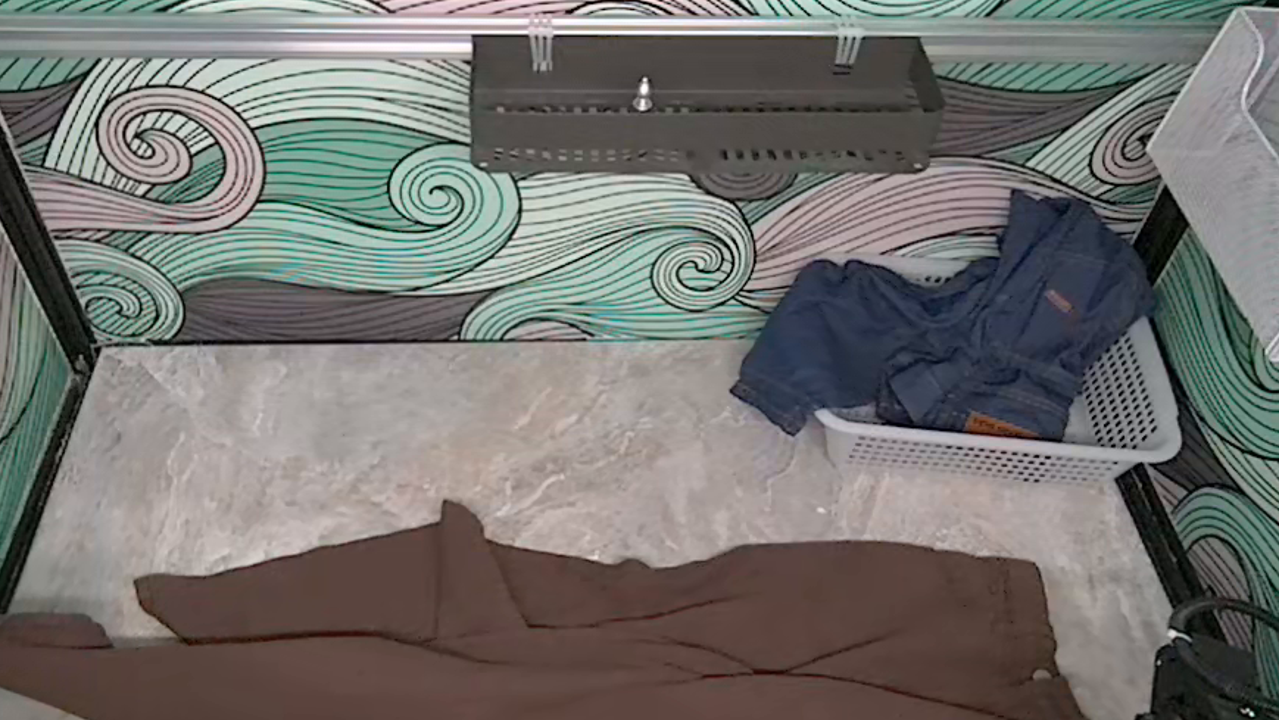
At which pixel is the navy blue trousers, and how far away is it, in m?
(997, 345), 1.161 m
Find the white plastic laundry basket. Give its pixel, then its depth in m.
(1128, 413), 1.105 m
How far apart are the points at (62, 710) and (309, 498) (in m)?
0.342
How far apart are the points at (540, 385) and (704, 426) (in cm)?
19.2
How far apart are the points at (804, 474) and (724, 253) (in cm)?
27.0
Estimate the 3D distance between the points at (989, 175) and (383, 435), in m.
0.703
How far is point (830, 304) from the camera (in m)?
1.163
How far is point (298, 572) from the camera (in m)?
1.042
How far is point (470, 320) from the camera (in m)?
1.270
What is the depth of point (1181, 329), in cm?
114.2
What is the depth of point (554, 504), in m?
1.105
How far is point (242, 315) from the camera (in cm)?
126.3
